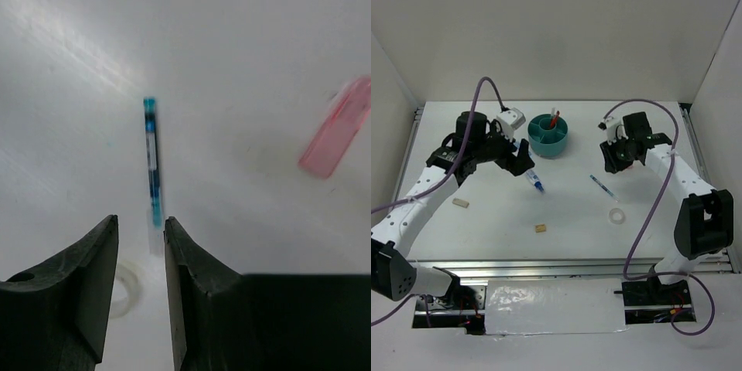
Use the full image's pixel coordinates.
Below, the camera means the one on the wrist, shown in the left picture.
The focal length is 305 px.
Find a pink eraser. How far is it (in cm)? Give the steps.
Position in the image: (340, 126)
Edges: (312, 174), (368, 75)
Apparent size = √((368 − 312)² + (174 − 75)²) = 114 px
True size ≈ 8.8 cm
Distance = focal length × true size / apparent size = 305 × 8.8 / 114 = 23.5 cm
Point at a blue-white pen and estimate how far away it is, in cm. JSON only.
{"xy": [152, 160], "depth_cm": 26.4}
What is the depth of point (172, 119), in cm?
25.8
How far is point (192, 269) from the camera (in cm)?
8.3
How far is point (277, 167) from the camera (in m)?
0.26
